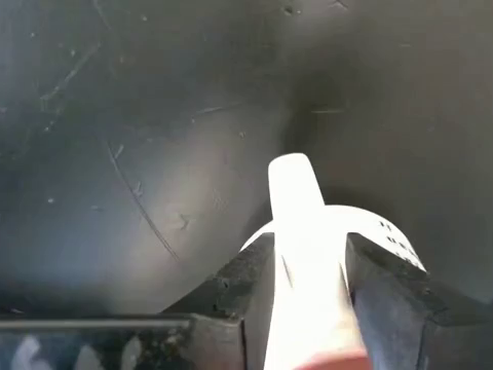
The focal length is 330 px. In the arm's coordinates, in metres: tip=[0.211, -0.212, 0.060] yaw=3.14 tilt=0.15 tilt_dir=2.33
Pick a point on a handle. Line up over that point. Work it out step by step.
Handle: at (304, 268)
Where the gripper would land: (311, 246)
Error right in the image ≈ -0.004 m
Error up in the image ≈ 0.000 m
Image right, in the arm's axes = (cos(yaw), sin(yaw)) = (cos(3.14), sin(3.14)) = (-1.000, 0.002)
Image up, in the arm's axes = (-sin(yaw), cos(yaw)) = (-0.002, -1.000)
Move = error right × image right + error up × image up = -0.004 × (-1.000, 0.002) + 0.000 × (-0.002, -1.000) = (0.004, 0.000) m
Goal = tip + move = (0.211, -0.212) + (0.004, 0.000) = (0.215, -0.212) m
Distance to move = √(0.004² + 0.000²) = 0.004 m
Already lined up (within 0.02 m)? 0.004 < 0.02, so yes
